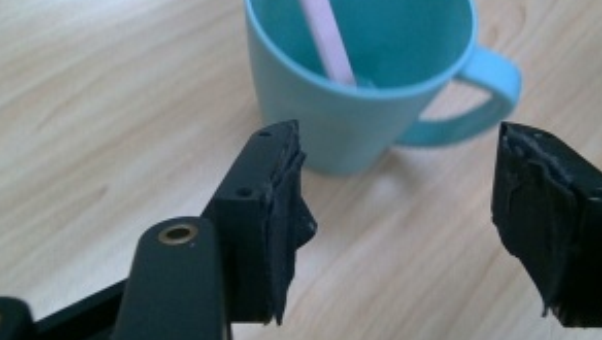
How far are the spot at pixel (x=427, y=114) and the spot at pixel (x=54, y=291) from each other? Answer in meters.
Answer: I get 0.208 meters.
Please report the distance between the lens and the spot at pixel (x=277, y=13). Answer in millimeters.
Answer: The spot at pixel (x=277, y=13) sits about 203 millimeters away.
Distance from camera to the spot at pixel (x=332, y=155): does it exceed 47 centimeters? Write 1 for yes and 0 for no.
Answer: 0
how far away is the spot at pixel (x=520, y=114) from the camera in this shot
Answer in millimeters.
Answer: It's about 267 millimeters away.
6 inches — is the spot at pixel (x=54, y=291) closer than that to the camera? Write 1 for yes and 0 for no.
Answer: 0
